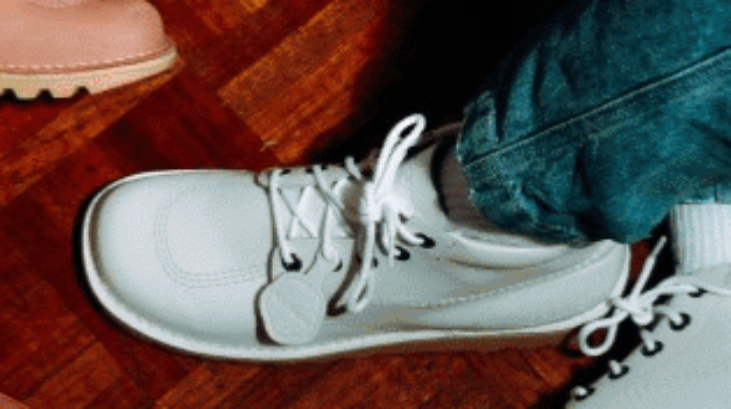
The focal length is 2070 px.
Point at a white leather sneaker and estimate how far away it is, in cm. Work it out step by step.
Location: (329, 261)
Edge pixels: (82, 247), (622, 280)
Span in pixels = √((622 − 82)² + (280 − 247)²) = 541 px
Real span ≈ 27.9 cm
Depth = focal length × real span ÷ span in pixels = 2070 × 27.9 ÷ 541 = 106.8 cm
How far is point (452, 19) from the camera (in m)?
1.186
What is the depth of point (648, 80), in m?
0.885
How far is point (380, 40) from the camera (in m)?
1.177
